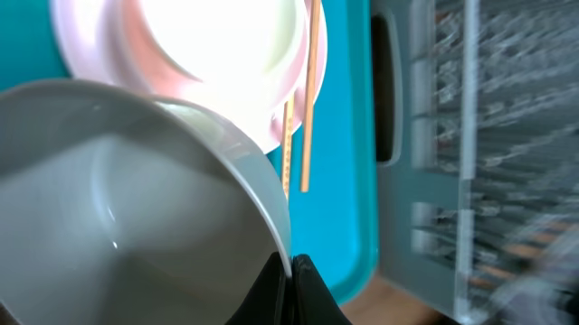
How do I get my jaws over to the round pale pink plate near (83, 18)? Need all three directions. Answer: 122 millimetres left, then 74 millimetres up, then 122 millimetres forward
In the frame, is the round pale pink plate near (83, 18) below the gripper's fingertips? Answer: no
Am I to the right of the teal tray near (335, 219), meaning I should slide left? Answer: no
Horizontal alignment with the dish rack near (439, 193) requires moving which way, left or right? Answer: right
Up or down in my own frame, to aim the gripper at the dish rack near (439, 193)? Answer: down
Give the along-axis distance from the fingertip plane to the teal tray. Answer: around 185 millimetres
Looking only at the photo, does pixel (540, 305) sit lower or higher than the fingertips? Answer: lower
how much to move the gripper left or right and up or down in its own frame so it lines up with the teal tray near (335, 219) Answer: 48 millimetres right, then 120 millimetres down
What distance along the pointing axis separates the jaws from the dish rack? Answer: around 164 millimetres
